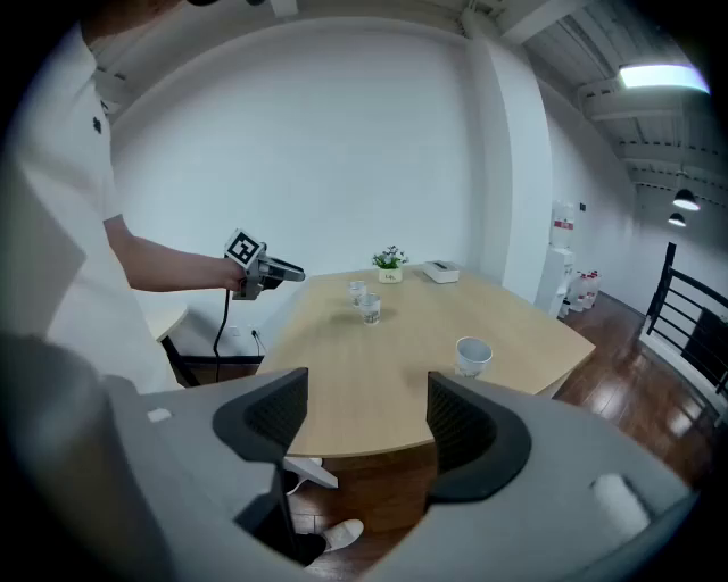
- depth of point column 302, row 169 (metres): 0.86
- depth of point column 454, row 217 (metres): 1.07
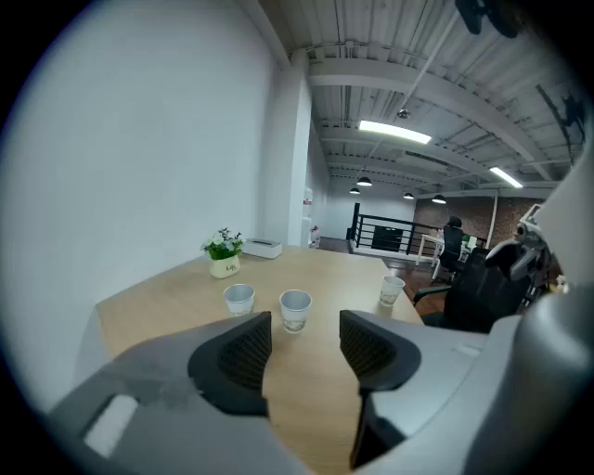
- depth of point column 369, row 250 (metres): 3.18
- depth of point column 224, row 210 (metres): 0.80
